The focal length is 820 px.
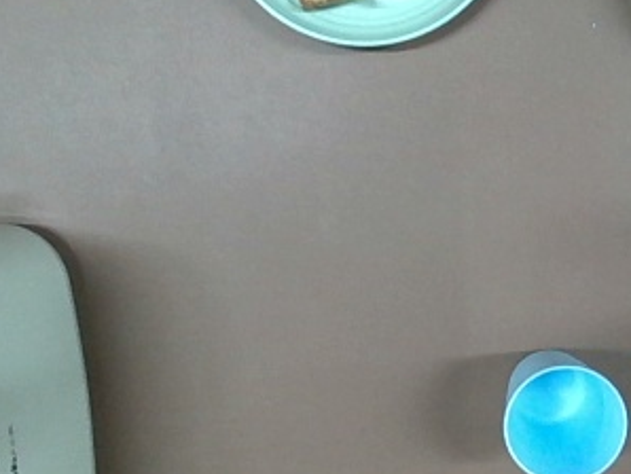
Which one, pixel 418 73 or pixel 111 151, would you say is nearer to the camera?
pixel 418 73

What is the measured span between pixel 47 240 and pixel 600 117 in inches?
15.75

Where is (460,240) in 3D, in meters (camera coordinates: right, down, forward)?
(0.103, 0.002, 0.572)

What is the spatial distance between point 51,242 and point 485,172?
12.31 inches

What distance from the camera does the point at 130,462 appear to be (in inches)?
24.70

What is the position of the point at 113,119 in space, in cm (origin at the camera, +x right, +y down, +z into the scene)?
(-13.8, -8.2, 60.1)

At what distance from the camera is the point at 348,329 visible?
0.59 metres

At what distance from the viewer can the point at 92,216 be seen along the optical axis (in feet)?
2.01

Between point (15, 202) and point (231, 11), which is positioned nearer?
point (231, 11)

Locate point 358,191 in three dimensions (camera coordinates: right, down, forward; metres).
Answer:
(0.032, -0.032, 0.579)

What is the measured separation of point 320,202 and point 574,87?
0.19 metres

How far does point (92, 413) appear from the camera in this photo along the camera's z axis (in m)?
0.63

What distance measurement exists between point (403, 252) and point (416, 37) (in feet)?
0.49

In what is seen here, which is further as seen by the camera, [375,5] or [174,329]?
[174,329]

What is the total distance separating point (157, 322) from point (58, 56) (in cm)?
19.8

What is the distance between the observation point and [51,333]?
1.854ft

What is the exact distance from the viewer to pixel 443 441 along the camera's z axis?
1.934 feet

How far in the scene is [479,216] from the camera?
56.8 centimetres

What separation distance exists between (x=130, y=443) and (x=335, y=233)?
0.22m

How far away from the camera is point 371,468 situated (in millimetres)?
600

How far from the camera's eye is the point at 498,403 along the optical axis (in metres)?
0.58
